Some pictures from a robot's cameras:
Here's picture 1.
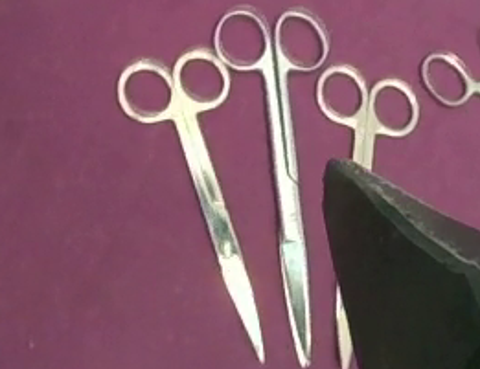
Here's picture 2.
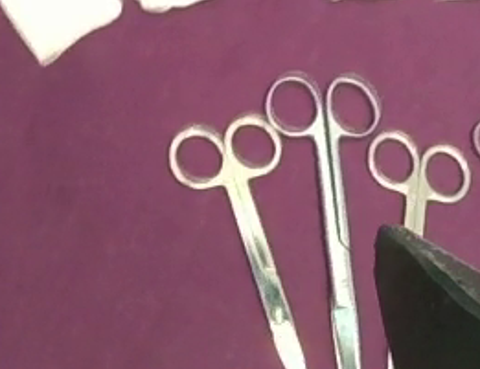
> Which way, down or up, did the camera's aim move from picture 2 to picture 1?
down
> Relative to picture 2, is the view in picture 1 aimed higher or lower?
lower
